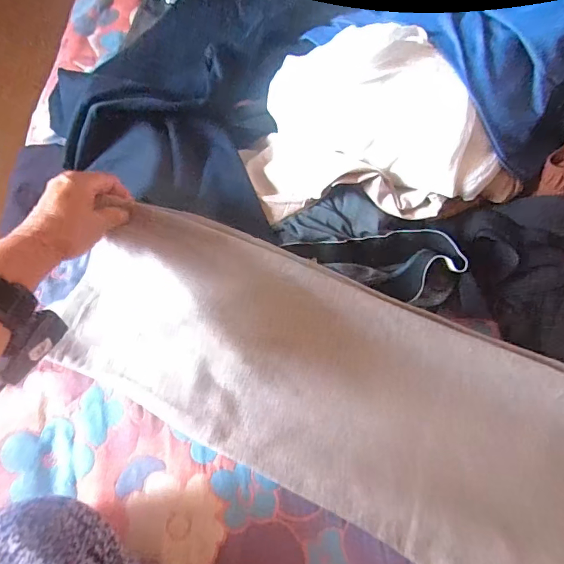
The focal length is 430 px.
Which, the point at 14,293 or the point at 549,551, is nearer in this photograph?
the point at 14,293

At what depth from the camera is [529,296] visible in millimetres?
530

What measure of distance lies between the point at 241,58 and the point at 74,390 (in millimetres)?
464

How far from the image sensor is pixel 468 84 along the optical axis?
1.563 ft

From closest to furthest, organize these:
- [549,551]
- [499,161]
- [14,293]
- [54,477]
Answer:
1. [14,293]
2. [549,551]
3. [54,477]
4. [499,161]

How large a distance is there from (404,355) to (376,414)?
0.237ft

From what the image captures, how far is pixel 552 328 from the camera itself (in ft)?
1.737

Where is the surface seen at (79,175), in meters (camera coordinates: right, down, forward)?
(-0.199, -0.105, 0.422)

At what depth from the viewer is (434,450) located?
46.2cm

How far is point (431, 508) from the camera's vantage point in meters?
0.436

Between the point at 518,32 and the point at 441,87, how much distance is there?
107 mm

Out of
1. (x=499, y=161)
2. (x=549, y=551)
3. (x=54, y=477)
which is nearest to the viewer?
(x=549, y=551)

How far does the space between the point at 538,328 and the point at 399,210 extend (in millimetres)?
227

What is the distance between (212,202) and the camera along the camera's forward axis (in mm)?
524

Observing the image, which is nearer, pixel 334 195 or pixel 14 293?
pixel 14 293

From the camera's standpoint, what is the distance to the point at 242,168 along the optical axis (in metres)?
0.546

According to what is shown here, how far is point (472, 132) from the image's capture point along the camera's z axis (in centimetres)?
48.6

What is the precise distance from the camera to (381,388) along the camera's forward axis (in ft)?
1.575

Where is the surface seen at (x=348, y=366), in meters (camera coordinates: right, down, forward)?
(0.074, 0.095, 0.483)

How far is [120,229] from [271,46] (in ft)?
1.035

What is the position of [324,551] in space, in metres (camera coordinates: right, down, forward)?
(0.044, 0.275, 0.438)

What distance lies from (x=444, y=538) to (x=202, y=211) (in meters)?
0.435
